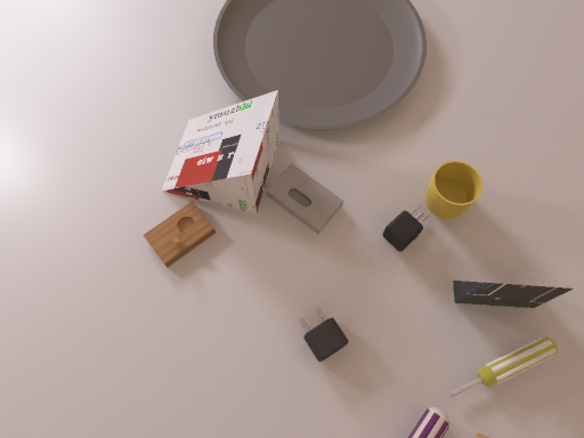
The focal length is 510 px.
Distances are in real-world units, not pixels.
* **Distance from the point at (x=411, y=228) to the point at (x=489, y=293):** 0.09 m
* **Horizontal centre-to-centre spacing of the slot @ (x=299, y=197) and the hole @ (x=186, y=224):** 0.12 m
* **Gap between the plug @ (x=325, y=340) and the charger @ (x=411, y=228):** 0.10 m
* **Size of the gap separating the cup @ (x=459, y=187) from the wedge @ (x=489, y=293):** 0.07 m
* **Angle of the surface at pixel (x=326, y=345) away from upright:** 89 deg
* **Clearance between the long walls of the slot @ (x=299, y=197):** 0.01 m
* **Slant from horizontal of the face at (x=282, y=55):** 0 deg
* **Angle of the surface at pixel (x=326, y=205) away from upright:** 90 deg
